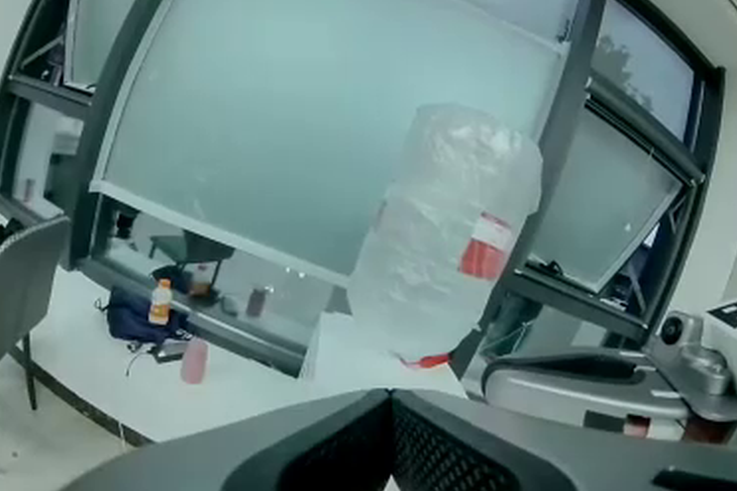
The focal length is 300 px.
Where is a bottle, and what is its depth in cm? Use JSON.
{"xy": [460, 200], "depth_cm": 43.8}
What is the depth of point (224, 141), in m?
0.990
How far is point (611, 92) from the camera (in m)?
0.968
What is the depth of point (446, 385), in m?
0.514
